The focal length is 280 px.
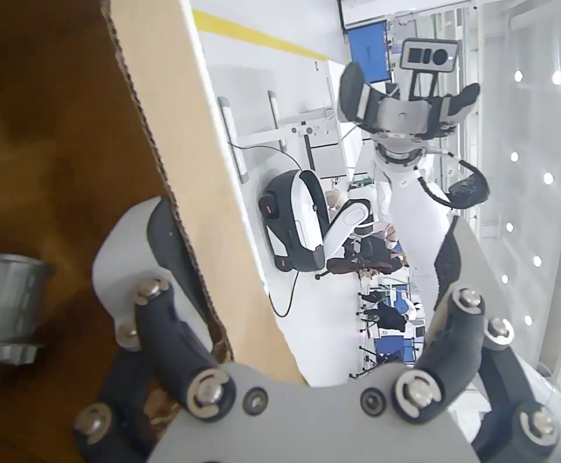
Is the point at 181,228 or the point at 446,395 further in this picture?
the point at 181,228

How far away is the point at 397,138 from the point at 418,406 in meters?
0.310

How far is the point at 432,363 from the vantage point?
0.067m

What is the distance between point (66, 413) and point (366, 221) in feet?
6.160

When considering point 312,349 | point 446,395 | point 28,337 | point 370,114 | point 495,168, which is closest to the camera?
point 446,395

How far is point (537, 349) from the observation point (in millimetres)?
6268

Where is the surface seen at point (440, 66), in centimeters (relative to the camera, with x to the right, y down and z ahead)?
(19.1, -19.8, 29.6)

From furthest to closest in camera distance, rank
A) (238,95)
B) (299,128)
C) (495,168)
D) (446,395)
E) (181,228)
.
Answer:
1. (495,168)
2. (238,95)
3. (299,128)
4. (181,228)
5. (446,395)

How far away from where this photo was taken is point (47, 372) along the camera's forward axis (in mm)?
199

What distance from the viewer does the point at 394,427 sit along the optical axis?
5.8 centimetres

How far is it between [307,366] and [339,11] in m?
6.620

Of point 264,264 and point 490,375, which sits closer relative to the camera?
point 490,375

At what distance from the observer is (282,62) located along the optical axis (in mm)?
2498

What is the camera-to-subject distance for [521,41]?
4895 mm

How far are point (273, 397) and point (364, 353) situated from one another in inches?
237.12

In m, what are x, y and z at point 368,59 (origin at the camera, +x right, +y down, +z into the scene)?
(1.984, -3.943, 5.843)

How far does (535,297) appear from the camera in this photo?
6105mm

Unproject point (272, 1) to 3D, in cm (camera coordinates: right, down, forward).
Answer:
(-9.4, -210.1, 234.6)

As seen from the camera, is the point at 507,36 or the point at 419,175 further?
the point at 507,36

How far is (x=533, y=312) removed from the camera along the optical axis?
6.167 metres

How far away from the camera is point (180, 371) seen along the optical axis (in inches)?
2.88

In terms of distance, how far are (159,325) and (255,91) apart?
2173 millimetres

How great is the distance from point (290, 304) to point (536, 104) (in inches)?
277.21
